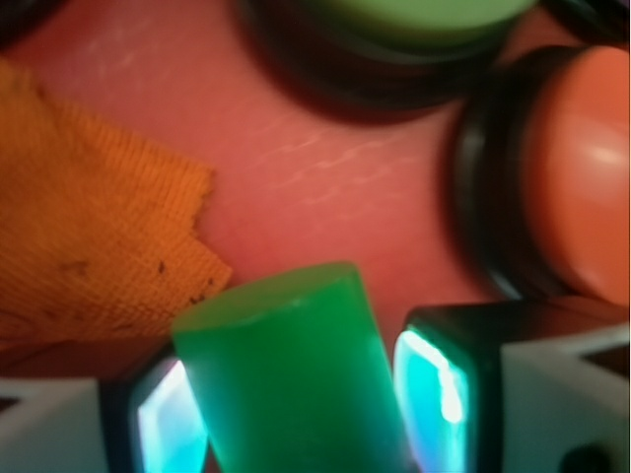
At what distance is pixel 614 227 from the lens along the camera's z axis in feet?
0.239

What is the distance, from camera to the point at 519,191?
7.9 cm

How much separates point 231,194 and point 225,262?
20 mm

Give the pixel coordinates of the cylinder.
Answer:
(297,379)

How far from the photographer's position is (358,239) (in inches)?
3.96

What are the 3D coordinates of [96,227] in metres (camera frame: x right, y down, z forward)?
(-0.050, -0.004, 0.078)

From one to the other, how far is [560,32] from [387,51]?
0.085 m

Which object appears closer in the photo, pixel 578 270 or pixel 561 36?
pixel 578 270

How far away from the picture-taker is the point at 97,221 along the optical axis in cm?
7.9

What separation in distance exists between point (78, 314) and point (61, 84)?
67 mm

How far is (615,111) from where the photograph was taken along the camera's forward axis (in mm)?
71

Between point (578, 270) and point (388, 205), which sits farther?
point (388, 205)

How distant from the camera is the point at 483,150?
87 mm

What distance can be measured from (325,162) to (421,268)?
4.5 cm

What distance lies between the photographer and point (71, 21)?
3.47 inches

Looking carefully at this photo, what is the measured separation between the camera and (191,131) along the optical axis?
9.4 cm

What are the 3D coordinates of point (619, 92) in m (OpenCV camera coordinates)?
(0.080, -0.037, 0.070)
